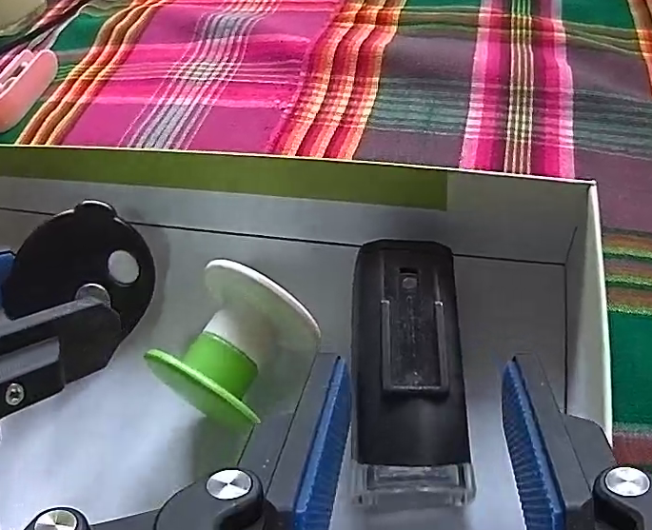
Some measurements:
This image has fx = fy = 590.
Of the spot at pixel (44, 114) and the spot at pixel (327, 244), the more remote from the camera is the spot at pixel (44, 114).
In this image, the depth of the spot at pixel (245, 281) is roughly 5.3 inches.
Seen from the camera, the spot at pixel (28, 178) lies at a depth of 7.5 inches.
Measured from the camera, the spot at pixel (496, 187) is 5.6 inches away.
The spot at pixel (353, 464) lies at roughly 4.9 inches from the camera.
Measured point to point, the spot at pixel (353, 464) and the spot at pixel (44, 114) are 8.4 inches apart.
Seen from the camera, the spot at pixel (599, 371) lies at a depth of 4.2 inches.
